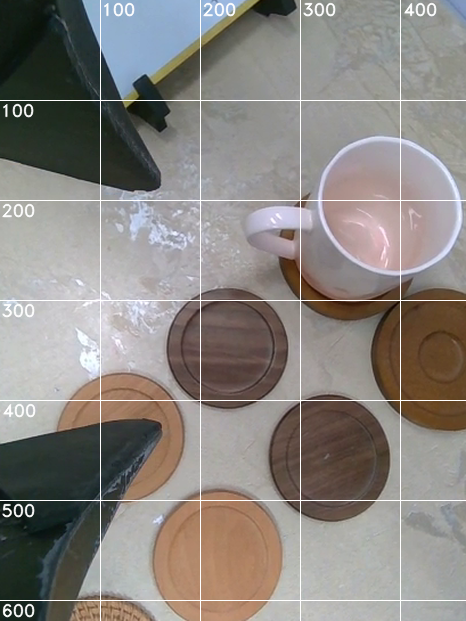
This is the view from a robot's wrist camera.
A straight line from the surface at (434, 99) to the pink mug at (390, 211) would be 14.8 cm long.
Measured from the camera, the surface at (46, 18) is 6.6 cm away.
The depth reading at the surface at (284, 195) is 36.5 cm.
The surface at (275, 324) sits 33.6 cm from the camera.
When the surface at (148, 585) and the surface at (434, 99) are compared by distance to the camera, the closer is the surface at (148, 585).
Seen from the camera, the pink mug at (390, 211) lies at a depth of 32.5 cm.
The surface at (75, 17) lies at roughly 8.0 cm from the camera.
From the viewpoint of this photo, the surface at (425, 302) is 34.7 cm away.
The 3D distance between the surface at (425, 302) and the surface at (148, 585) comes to 29.1 cm.
